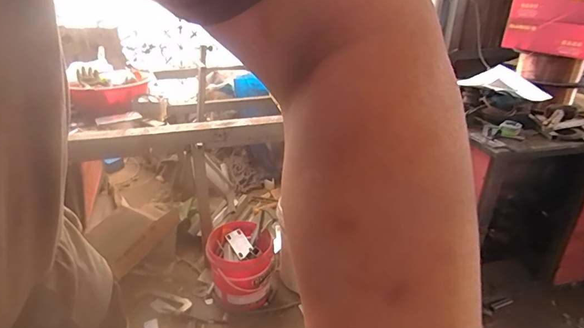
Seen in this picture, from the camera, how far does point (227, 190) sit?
216.6cm

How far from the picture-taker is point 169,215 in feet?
6.31

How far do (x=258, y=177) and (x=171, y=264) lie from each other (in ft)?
2.97

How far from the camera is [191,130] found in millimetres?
1290

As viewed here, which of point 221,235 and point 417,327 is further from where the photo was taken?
point 221,235

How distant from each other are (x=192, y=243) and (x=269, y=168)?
0.76 metres

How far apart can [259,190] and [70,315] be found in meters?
2.13

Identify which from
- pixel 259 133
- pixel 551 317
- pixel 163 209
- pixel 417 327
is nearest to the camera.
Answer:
pixel 417 327

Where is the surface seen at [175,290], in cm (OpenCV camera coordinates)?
(-51.2, 55.5, 167.3)

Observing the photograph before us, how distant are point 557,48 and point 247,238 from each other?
4.880ft

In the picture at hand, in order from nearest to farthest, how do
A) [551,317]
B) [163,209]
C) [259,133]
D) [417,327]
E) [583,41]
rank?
[417,327]
[259,133]
[583,41]
[551,317]
[163,209]

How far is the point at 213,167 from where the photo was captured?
2141 millimetres

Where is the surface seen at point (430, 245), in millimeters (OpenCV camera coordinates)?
(48, 29, 137)

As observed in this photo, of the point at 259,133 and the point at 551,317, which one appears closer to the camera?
the point at 259,133

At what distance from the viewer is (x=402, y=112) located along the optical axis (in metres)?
0.14

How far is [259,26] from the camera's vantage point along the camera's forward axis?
0.15m

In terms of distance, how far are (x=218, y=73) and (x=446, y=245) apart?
2.75 metres

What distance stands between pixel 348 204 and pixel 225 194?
2017 millimetres

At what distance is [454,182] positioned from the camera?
0.14 m

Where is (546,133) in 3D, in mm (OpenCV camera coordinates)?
(902, -109, 1427)

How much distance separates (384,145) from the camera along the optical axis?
140 mm

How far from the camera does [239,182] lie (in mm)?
2542
